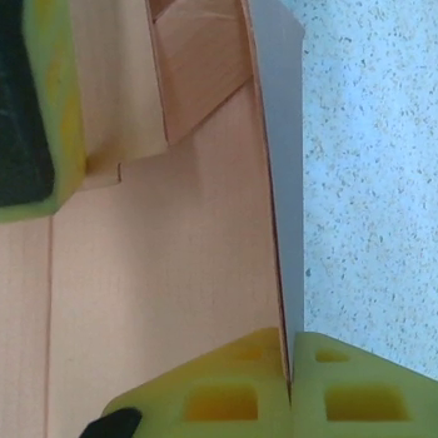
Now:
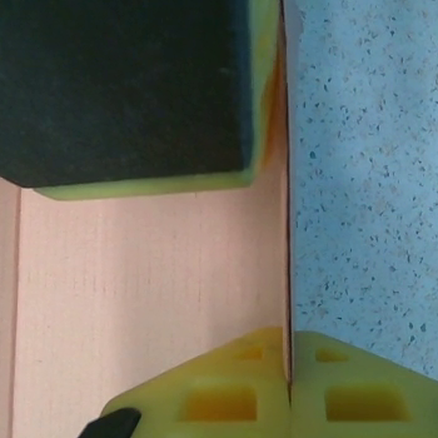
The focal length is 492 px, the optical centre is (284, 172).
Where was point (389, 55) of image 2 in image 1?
hidden
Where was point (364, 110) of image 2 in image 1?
hidden
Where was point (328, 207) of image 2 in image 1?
hidden
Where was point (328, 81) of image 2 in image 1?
hidden
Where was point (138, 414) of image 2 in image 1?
on the gripper
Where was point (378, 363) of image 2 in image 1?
on the gripper
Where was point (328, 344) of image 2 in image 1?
on the gripper
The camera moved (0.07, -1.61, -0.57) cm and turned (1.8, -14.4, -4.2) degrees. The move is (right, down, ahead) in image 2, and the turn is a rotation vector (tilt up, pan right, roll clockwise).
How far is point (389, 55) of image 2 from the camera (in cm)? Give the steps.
Match in image 1: hidden, so can't triangulate
Estimated depth ~ 24.6 cm
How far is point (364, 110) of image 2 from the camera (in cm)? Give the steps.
Match in image 1: hidden, so can't triangulate
Estimated depth ~ 23.7 cm
